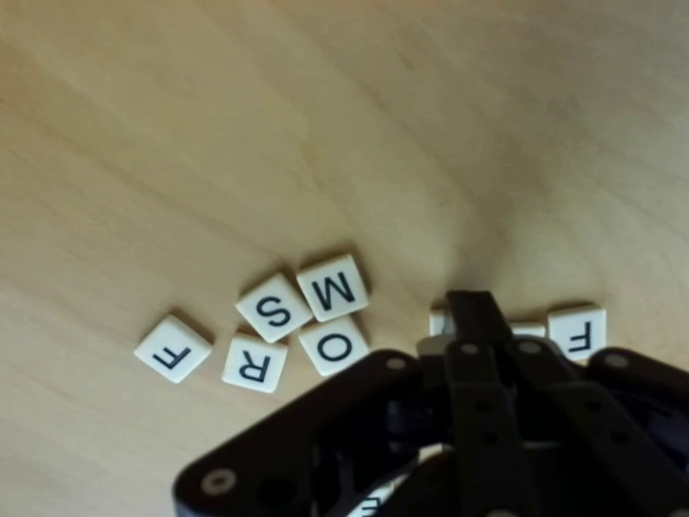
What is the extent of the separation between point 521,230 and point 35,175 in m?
0.144

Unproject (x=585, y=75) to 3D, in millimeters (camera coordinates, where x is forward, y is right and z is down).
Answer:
(142, 66, -51)

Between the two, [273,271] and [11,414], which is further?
[11,414]

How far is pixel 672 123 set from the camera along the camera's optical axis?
146 mm

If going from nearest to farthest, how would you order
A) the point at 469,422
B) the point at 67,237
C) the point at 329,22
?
the point at 469,422
the point at 329,22
the point at 67,237

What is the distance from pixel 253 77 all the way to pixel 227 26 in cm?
1.4

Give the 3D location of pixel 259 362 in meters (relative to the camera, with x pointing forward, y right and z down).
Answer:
(0.177, -0.028, 0.034)

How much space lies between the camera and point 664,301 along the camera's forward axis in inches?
6.63

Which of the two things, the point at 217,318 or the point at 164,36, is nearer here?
the point at 164,36

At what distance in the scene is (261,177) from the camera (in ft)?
0.512

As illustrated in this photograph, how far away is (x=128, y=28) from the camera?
0.463 ft

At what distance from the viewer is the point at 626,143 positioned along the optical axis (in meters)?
0.148

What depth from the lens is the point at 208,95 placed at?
14.7cm

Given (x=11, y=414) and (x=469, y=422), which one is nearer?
(x=469, y=422)

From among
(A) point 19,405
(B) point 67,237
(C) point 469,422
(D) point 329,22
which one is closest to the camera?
(C) point 469,422

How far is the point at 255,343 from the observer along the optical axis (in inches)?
6.85

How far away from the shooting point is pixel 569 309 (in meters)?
0.170

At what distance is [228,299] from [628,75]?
136mm

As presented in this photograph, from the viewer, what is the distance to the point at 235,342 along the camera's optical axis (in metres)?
0.174

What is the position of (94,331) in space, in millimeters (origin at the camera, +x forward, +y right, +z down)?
(178, -82, 24)

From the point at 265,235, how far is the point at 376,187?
0.037 m

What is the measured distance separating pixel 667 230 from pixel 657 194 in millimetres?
13

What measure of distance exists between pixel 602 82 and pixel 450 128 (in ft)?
0.142
